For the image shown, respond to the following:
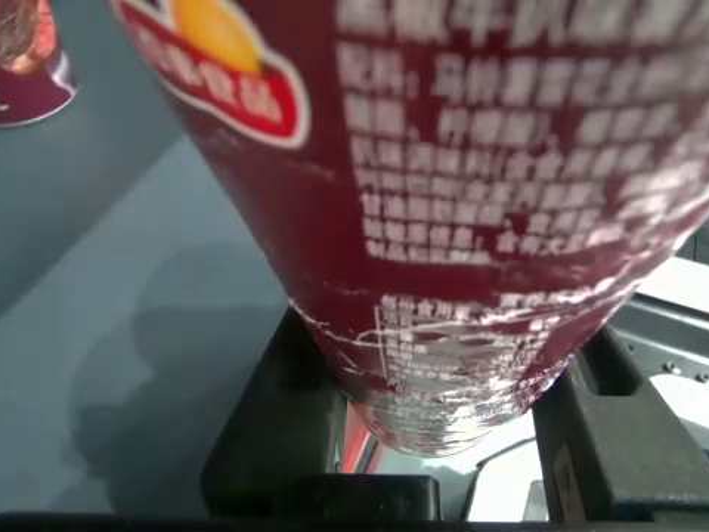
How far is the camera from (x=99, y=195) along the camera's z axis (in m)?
0.257

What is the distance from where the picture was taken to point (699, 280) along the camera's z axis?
391 mm

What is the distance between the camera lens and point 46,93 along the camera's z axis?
281 mm

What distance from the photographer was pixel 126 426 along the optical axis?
198 millimetres

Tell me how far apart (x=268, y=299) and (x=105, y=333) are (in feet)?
0.229

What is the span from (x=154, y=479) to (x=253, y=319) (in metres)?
0.074

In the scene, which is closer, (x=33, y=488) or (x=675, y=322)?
(x=33, y=488)

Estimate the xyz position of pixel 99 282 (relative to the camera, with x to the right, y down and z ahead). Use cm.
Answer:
(-11.5, 0.8, 22.9)

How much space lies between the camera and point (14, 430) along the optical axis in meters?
0.194

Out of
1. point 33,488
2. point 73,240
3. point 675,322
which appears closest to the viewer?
point 33,488

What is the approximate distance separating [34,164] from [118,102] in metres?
0.060

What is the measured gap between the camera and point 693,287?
388 millimetres

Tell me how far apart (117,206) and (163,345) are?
8.3cm

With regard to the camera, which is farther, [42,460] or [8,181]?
[8,181]

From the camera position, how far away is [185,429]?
0.198 metres

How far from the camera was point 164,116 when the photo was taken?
11.60 inches

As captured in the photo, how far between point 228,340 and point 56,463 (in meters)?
0.076

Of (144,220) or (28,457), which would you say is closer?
(28,457)

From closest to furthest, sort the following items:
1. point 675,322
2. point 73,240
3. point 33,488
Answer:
point 33,488
point 73,240
point 675,322

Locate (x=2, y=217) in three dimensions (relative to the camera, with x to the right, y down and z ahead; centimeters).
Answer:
(-16.8, -2.3, 24.5)

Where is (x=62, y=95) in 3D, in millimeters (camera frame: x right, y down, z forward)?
(-166, -97, 289)

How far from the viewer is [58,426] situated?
196 millimetres

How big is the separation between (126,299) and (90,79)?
0.161m
